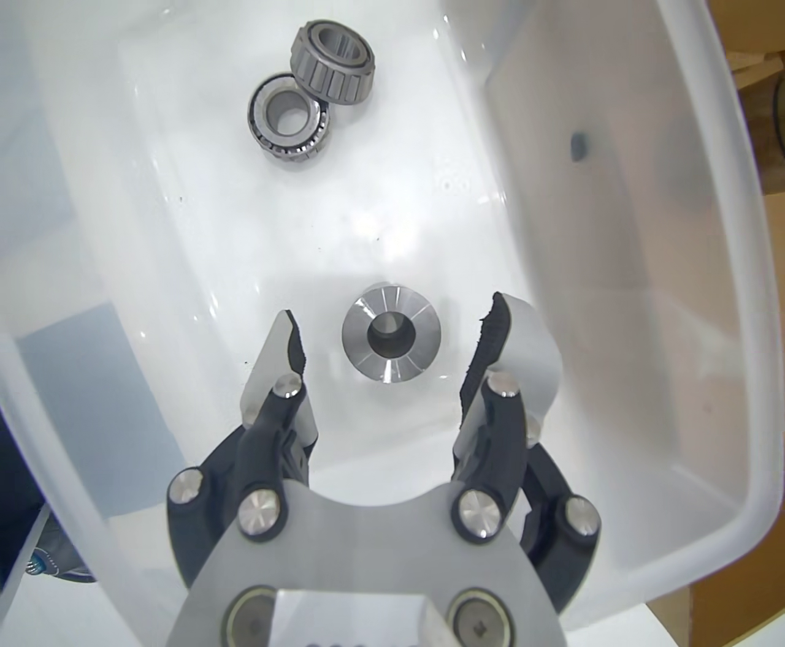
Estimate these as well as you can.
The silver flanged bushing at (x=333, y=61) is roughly 3.6 centimetres across.
